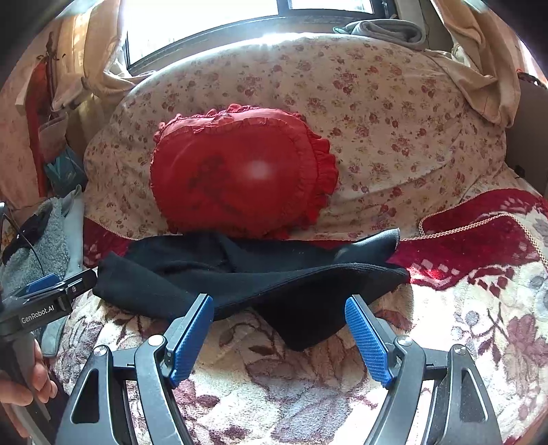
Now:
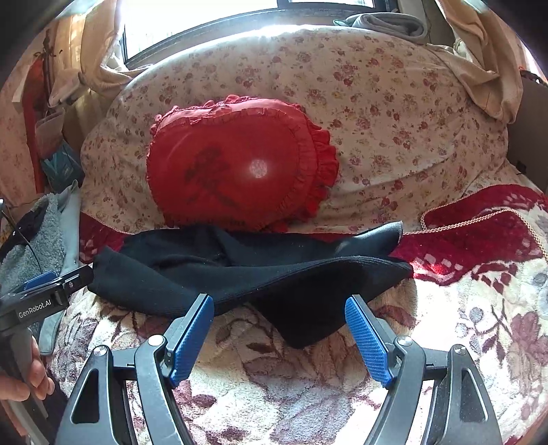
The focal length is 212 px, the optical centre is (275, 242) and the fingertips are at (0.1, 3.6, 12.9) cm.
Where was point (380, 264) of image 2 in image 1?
[376, 270]
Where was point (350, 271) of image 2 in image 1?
[348, 277]
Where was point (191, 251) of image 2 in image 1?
[194, 257]
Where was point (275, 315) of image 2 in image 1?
[276, 319]
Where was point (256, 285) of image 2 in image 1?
[257, 290]
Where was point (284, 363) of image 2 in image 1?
[284, 364]
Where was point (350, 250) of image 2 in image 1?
[348, 257]
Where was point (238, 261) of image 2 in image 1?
[240, 267]
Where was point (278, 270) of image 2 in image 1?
[279, 277]
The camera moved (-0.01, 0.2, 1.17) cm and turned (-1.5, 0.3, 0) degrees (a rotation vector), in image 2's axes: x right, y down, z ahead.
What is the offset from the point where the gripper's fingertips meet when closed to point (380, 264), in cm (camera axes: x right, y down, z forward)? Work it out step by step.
Match in image 1: (376, 270)
Lens distortion: small
Without the rotation = (376, 270) rotated by (1.5, -0.3, 0) degrees = (374, 264)
Shift in x = 374 - 380 = -6 px, too small to triangulate
Depth ~ 18.6 cm
Right of the camera ~ 10.1 cm
Down from the camera ~ 2.1 cm
From the fingertips = (right, down, depth) - fingertips = (10.1, 2.1, 18.6) - (0.1, 3.6, 12.9) = (10.0, -1.5, 5.7) cm
Between the fingers? no
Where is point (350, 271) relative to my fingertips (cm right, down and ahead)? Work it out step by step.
Match in image 1: (348, 277)
Lens distortion: small
Without the rotation = (348, 277) rotated by (1.5, -0.3, 0) degrees = (346, 271)
Shift in x = 346 - 350 = -4 px, too small to triangulate
Depth ~ 18.7 cm
Right of the camera ~ 6.9 cm
Down from the camera ~ 2.7 cm
From the fingertips = (right, down, depth) - fingertips = (6.9, 2.7, 18.7) - (0.1, 3.6, 12.9) = (6.8, -0.9, 5.8) cm
Between the fingers? no
